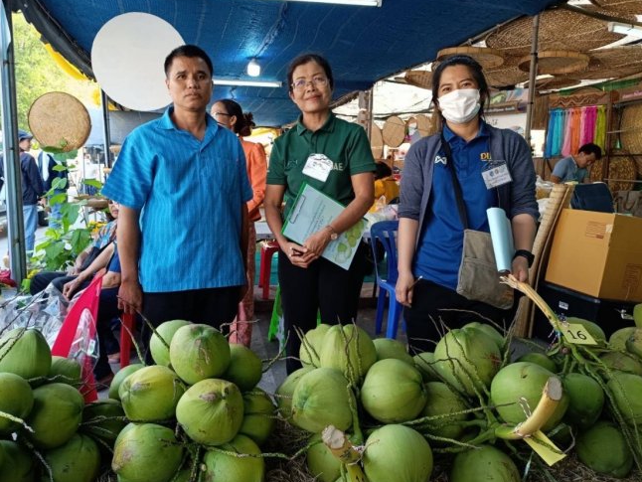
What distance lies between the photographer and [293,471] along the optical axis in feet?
3.29

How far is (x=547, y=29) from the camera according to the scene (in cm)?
543

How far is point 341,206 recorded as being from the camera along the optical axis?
7.51 ft

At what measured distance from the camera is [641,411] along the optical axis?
1049mm

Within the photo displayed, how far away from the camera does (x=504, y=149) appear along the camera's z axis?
1971mm

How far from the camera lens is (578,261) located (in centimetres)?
371

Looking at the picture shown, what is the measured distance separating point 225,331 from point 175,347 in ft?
1.83

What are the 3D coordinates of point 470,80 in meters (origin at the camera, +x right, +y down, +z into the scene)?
(0.55, -0.60, 1.95)

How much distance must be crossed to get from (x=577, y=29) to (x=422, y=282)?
15.7ft

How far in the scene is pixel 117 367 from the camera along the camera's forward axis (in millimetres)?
3578

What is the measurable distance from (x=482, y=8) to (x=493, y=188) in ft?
12.7

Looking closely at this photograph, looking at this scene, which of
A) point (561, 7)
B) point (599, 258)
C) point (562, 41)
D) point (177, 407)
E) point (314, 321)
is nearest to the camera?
point (177, 407)

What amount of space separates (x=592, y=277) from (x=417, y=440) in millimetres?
3193

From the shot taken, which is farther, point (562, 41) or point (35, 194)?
point (35, 194)

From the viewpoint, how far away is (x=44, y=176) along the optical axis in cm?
806

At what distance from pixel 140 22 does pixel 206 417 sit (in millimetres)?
3416

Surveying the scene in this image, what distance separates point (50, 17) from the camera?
5.38 meters

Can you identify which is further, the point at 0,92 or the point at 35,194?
the point at 35,194

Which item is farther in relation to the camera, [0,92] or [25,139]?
[25,139]

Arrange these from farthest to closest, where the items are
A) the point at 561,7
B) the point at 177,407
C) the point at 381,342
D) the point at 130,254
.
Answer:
the point at 561,7
the point at 130,254
the point at 381,342
the point at 177,407

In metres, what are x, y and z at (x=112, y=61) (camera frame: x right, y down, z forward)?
(-1.49, -1.29, 3.70)

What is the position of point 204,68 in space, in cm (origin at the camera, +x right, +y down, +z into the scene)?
(-46, -68, 202)

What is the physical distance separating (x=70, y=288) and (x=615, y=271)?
11.5ft
